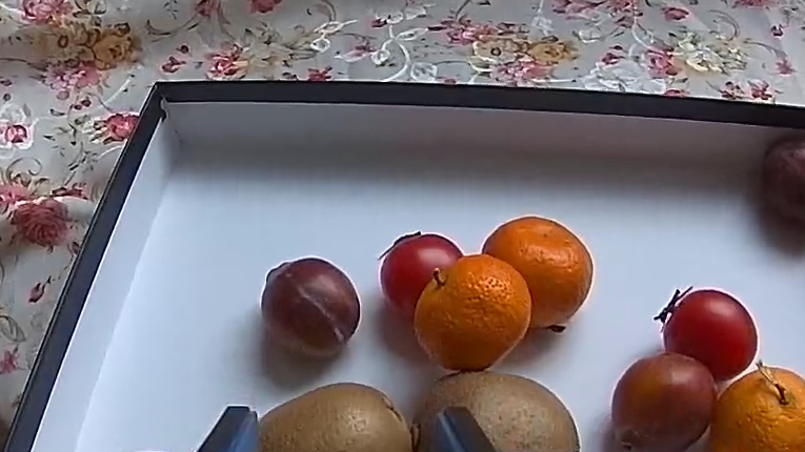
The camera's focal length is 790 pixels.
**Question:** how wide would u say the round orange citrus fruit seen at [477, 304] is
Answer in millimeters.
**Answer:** 39 millimeters.

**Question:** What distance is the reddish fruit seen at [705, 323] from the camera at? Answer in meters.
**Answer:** 0.250 meters.

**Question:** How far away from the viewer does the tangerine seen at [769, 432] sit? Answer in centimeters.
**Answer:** 22.0 centimeters.

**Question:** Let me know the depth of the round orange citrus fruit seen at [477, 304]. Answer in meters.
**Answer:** 0.246 meters.

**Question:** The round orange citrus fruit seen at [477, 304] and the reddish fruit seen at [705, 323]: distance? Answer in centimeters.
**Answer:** 8.2 centimeters.

